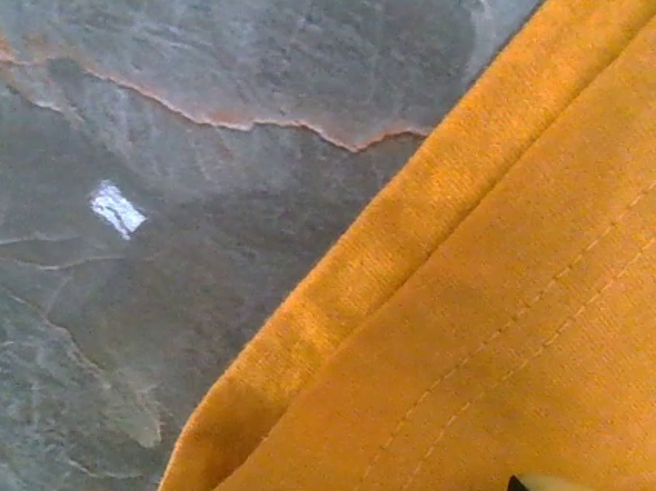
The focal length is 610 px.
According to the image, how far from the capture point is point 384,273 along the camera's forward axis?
0.094 meters

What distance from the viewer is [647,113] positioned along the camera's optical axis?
8.6 cm

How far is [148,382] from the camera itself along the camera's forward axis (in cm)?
9.9

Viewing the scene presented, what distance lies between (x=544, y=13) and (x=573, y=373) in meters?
0.055

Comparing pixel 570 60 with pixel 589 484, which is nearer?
pixel 570 60

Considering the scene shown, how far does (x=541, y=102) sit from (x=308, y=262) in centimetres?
4.0

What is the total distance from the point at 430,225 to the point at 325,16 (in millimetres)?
34

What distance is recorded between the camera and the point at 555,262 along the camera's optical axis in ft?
0.305

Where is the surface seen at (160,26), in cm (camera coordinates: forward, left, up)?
(8.4, 2.3, 3.0)

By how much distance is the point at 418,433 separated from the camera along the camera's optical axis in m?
0.100

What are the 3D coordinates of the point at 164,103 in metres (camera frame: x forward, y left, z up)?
(0.087, 0.023, 0.020)

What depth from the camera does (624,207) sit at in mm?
91

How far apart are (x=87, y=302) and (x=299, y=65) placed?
0.050 meters

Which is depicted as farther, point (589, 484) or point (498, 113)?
point (589, 484)

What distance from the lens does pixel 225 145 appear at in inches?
3.47

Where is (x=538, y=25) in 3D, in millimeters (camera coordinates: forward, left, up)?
(82, -27, 29)

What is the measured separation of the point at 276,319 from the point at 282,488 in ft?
0.093

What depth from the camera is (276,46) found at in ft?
0.276

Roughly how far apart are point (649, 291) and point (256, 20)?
0.071 metres

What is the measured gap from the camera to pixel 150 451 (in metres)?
0.103
